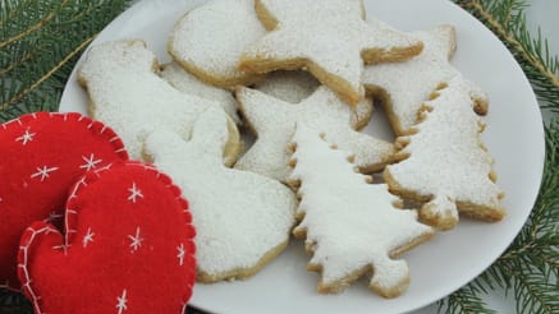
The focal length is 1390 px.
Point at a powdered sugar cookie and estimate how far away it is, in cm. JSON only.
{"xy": [322, 36], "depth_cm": 71.7}
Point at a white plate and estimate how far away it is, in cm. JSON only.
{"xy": [425, 261], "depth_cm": 66.1}
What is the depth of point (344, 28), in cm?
72.0
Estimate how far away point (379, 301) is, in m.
0.643
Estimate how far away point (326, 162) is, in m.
0.668
